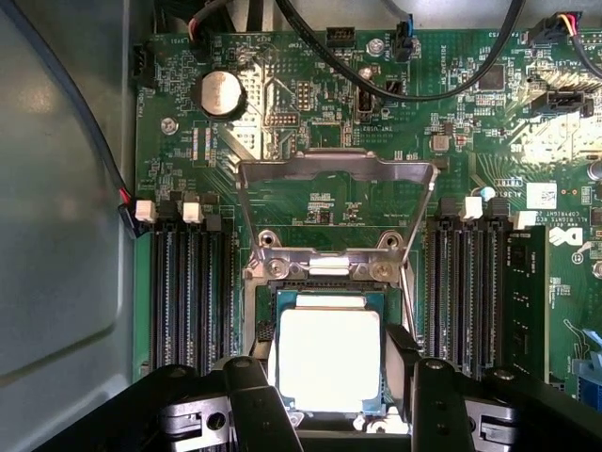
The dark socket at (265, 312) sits 16.9 centimeters from the camera.
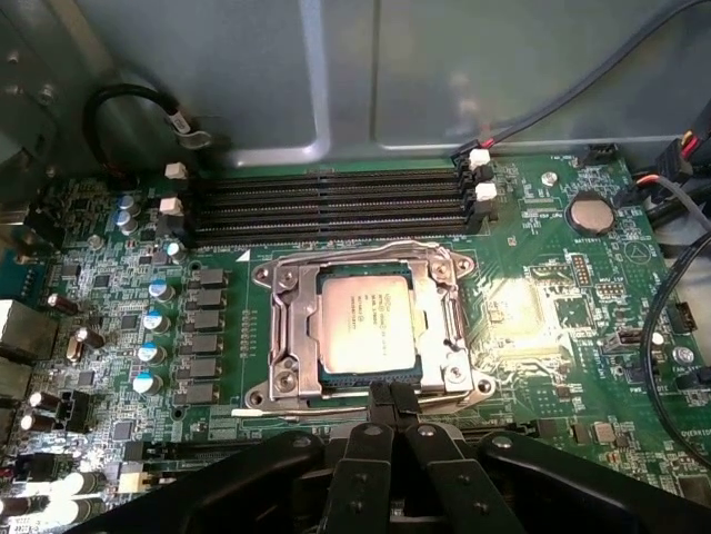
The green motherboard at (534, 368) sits 18.7 centimeters from the camera.
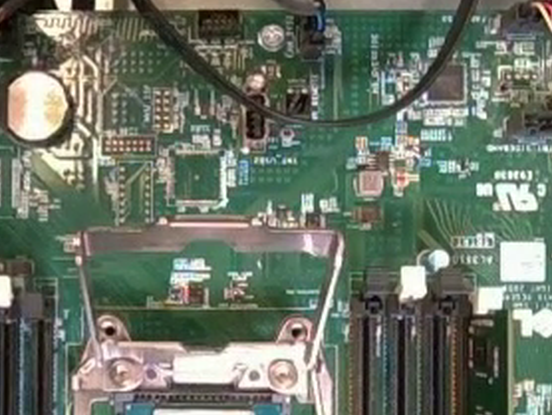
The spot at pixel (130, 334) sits 22.9 centimeters from the camera.
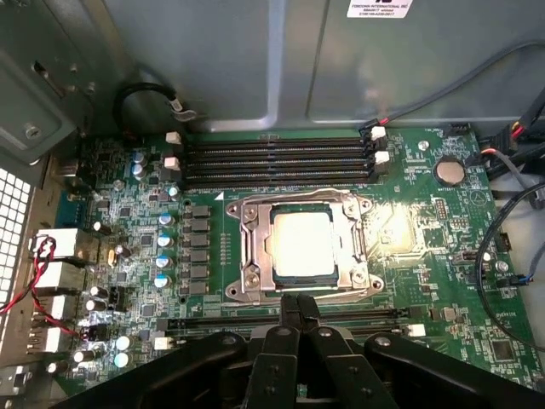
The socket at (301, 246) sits 22.4 centimeters from the camera.
